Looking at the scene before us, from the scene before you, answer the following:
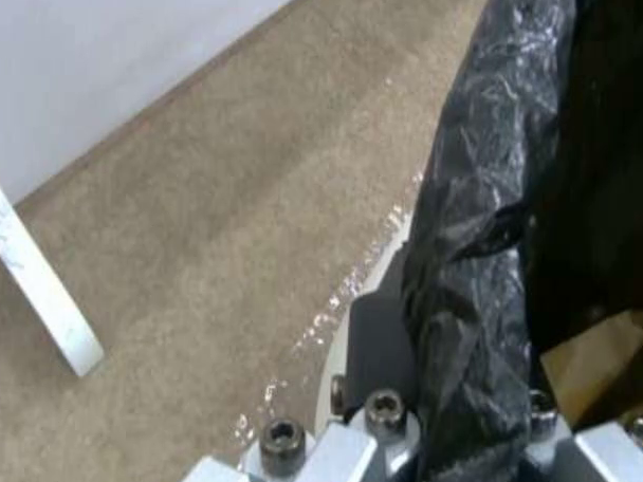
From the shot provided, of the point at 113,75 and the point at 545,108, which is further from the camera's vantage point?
the point at 113,75

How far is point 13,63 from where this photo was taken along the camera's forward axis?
43.1 centimetres

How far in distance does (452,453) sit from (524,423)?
1.4 centimetres

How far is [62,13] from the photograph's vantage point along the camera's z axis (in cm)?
44.3

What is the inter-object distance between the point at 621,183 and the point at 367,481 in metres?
0.185

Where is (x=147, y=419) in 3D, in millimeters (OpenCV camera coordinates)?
(-141, 110, 434)

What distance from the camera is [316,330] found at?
0.480 metres

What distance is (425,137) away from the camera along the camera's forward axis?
23.41 inches

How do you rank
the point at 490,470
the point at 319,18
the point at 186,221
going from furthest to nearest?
the point at 319,18, the point at 186,221, the point at 490,470

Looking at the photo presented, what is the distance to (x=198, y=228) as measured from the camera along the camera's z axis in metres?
0.517

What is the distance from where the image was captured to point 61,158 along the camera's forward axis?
0.502 metres

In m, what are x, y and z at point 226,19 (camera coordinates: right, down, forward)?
(-0.099, -0.178, 0.581)

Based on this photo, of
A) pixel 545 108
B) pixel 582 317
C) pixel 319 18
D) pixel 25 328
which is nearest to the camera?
pixel 545 108

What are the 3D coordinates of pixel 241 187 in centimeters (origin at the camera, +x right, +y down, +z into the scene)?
(-7.9, -4.0, 54.2)

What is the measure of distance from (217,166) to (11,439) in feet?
0.836

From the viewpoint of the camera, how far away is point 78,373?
0.442 meters

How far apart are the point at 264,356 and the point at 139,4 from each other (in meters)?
0.262

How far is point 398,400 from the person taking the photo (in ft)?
0.326

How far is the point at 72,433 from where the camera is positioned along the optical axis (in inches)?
16.73

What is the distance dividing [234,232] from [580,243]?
0.352 meters

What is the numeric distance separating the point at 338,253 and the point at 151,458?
0.218m

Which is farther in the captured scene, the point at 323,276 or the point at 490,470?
the point at 323,276
